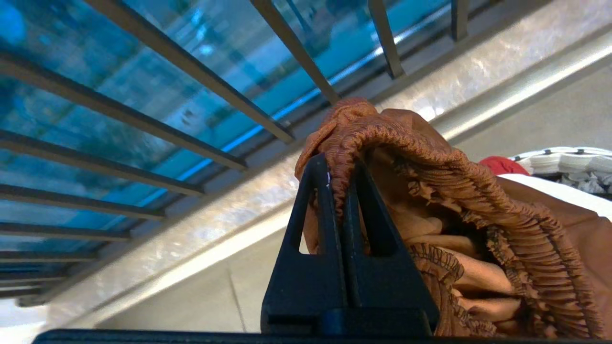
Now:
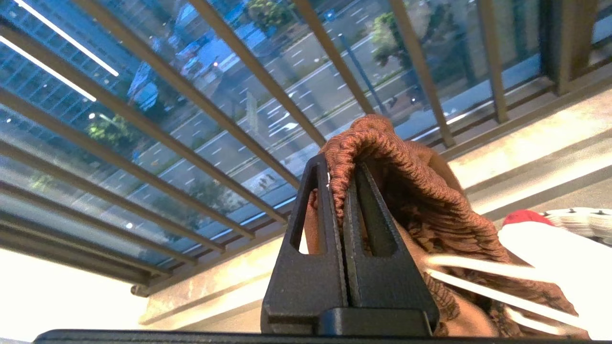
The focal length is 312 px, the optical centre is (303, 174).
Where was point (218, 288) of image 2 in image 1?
[135, 280]
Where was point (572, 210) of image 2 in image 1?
[547, 152]
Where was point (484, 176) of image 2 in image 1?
[437, 110]
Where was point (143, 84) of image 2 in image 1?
out of view
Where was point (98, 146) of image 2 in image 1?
out of view
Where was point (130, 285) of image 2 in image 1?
[13, 300]
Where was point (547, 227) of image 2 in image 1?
[524, 177]
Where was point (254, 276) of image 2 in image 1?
[177, 262]
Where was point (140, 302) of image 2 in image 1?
[37, 311]
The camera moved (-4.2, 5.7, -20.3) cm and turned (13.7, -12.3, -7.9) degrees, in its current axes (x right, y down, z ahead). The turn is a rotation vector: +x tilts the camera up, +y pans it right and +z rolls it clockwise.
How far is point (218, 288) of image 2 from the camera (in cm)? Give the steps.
In image 1: (135, 280)
Lens distortion: small
Without the rotation = (135, 280) rotated by (-13.7, 12.3, 7.9) degrees = (183, 336)
Disparity in y = 336 − 288 = 48 px
Pixels from centre = 336 − 174 = 162 px
Depth = (focal length × move down − pixels from centre × move ahead) / disparity = (312 × 5.7 − 162 × (-20.3)) / 48 = (1778.4 − (-3288.6)) / 48 = 5067 / 48 = 105.6 cm
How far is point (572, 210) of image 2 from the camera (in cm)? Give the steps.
In image 1: (547, 152)
Lens distortion: too large to triangulate
Depth by eye ≈ 57.4 cm
